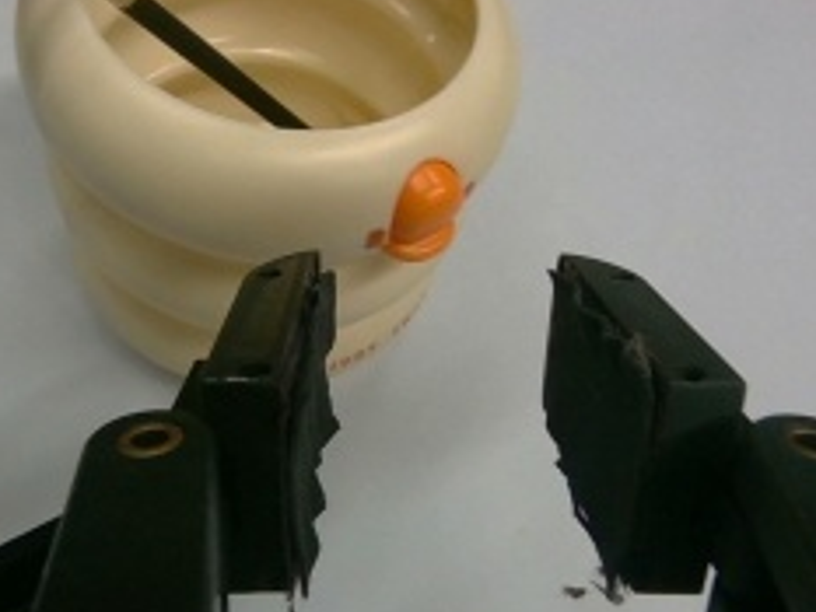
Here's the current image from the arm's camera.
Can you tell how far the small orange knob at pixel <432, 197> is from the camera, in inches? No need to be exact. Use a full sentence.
In this image, the depth of the small orange knob at pixel <432, 197> is roughly 5 in.
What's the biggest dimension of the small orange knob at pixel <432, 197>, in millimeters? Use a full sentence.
Taking its longest dimension, the small orange knob at pixel <432, 197> measures about 20 mm.
